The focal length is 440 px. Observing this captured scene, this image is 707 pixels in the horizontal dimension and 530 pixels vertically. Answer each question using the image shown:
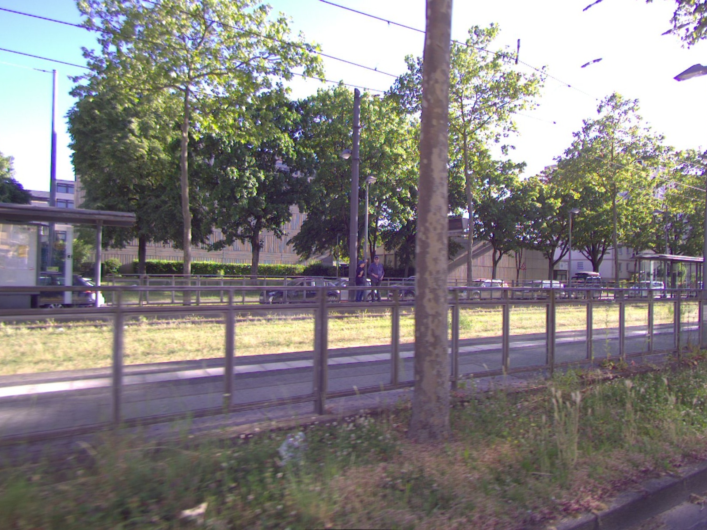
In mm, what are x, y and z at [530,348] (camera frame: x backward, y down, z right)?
(-6376, 1176, 2599)

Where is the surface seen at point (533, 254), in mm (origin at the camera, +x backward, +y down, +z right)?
(-58054, -1363, 24015)

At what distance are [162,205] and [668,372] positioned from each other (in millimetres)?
32398

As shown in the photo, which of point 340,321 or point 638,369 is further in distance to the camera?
point 340,321

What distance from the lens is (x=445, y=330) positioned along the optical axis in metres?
3.35

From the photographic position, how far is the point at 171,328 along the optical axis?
32.9 feet

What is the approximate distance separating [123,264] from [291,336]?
40994 mm

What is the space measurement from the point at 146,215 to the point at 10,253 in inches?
871

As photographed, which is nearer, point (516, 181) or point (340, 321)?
point (340, 321)

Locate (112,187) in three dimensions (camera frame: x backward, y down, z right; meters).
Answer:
(-32.60, -5.58, -18.00)

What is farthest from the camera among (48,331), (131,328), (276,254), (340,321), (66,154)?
(276,254)

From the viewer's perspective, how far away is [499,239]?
145 feet

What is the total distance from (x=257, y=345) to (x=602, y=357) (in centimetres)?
565

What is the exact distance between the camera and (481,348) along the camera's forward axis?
20.9ft

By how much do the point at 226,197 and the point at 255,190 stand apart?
11.0ft

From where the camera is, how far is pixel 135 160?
35.7 m

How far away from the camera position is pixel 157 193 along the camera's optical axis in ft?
111

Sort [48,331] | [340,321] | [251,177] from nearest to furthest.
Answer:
[48,331] < [340,321] < [251,177]

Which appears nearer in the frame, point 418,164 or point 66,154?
point 418,164

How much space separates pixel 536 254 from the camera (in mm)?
58420

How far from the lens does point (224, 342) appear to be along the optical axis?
8.21 m

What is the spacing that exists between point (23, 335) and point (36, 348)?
2437mm

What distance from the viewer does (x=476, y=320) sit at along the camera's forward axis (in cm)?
1260
